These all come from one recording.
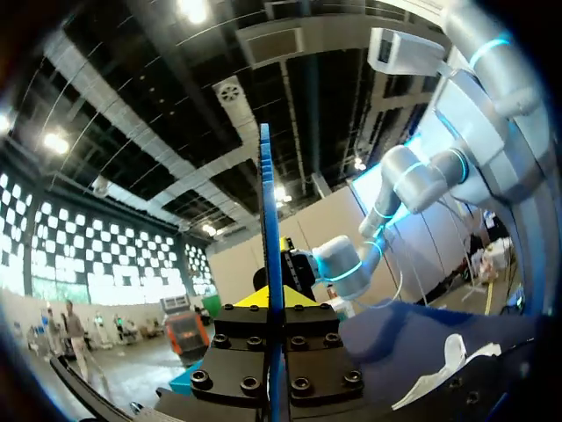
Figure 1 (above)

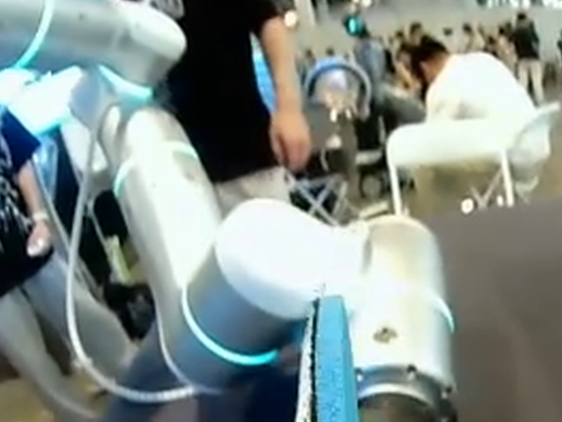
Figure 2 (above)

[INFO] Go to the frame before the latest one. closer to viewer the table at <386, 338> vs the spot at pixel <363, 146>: The table at <386, 338>.
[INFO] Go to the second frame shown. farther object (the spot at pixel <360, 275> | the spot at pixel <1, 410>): The spot at pixel <1, 410>.
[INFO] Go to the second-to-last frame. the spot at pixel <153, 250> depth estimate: 7.12 m.
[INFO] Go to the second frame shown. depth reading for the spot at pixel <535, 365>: 0.36 m.
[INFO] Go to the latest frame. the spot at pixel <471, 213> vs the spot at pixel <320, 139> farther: The spot at pixel <320, 139>.
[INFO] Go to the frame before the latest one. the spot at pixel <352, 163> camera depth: 8.59 m.
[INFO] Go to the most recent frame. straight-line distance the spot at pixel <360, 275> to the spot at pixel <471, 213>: 0.48 m.
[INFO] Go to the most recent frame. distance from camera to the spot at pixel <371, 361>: 0.27 m.
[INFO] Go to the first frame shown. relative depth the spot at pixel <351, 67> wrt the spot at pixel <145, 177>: -1.47 m.
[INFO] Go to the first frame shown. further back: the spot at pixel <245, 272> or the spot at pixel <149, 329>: The spot at pixel <149, 329>.
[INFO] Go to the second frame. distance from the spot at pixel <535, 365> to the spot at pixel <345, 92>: 2.98 m.
